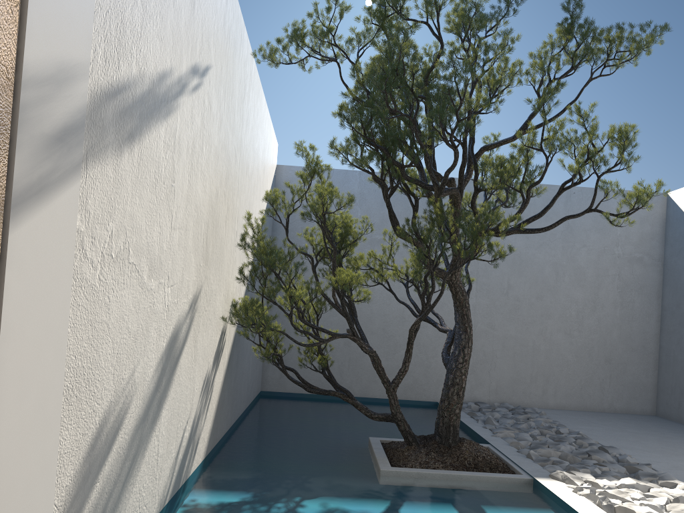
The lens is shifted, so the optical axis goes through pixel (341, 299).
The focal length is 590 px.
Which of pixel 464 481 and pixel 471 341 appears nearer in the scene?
pixel 464 481

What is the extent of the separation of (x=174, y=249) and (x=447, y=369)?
89.3 inches

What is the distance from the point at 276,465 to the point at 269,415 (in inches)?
72.6

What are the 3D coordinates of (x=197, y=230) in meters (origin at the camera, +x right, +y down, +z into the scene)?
(-0.77, -0.37, 3.15)

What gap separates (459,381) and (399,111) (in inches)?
76.1

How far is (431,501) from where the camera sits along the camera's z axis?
11.0 feet

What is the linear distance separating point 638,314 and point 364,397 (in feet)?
11.6

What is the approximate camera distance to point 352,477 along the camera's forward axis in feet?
12.3

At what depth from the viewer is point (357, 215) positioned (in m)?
7.21

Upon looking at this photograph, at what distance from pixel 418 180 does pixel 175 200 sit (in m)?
1.60

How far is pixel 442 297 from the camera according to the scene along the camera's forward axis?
284 inches

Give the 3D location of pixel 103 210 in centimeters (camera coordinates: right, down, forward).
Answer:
(-74, -28, 184)

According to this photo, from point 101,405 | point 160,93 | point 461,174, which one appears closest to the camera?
point 101,405

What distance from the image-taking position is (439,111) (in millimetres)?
3170

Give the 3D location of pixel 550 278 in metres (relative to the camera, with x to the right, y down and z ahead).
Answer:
(2.57, -0.26, 7.26)

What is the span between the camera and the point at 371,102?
3.37m

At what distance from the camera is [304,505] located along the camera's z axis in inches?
124

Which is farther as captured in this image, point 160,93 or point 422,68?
point 422,68

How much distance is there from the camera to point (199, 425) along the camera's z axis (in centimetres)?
356

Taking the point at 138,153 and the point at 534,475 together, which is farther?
the point at 534,475

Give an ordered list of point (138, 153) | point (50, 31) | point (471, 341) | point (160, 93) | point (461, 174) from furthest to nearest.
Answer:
point (471, 341) → point (461, 174) → point (160, 93) → point (138, 153) → point (50, 31)

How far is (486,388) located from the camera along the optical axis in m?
7.21

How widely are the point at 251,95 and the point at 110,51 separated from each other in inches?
121
